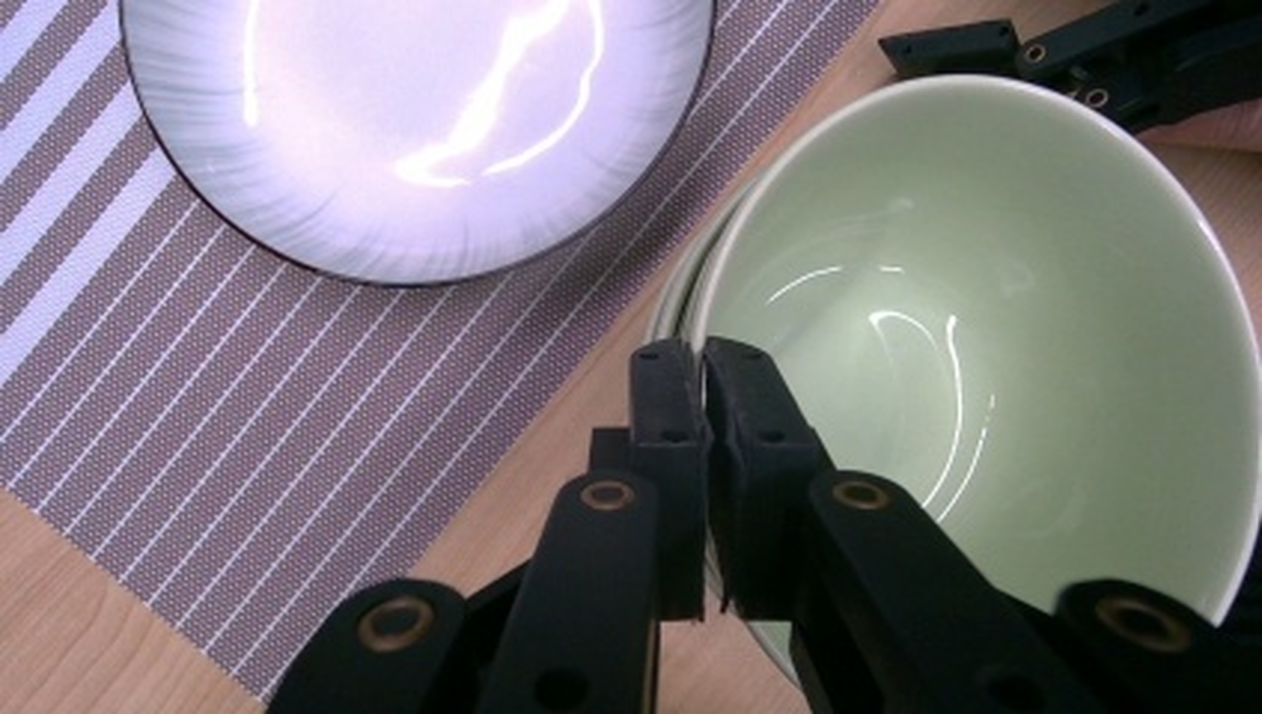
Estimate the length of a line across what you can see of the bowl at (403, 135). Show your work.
Actual span ≈ 15.1 cm
Opposite edges: (162, 142), (662, 142)
Span in pixels = 662 − 162 = 500 px
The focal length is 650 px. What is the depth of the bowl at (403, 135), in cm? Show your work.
Distance = focal length × actual span ÷ span in pixels = 650 × 15.1 ÷ 500 = 19.6 cm
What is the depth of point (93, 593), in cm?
22.5
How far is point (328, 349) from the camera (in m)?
0.224
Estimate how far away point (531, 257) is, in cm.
19.0
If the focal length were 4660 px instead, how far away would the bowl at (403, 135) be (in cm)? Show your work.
Distance = focal length × actual span ÷ span in pixels = 4660 × 15.1 ÷ 500 = 140.7 cm
